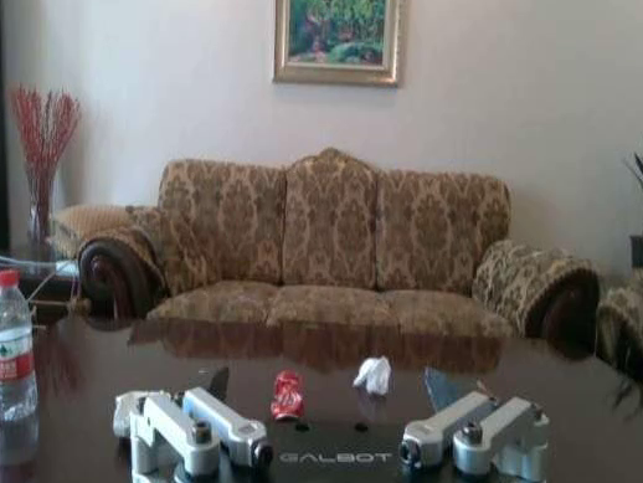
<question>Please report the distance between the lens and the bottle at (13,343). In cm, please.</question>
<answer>70.5 centimetres</answer>
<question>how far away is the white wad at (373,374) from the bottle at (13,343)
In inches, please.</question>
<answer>28.5 inches</answer>
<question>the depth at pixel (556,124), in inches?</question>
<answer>103.1 inches</answer>
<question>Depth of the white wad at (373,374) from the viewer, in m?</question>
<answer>0.926 metres</answer>
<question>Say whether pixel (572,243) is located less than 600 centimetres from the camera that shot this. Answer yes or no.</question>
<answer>yes</answer>
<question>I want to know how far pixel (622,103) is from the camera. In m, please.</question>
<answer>2.611 metres</answer>
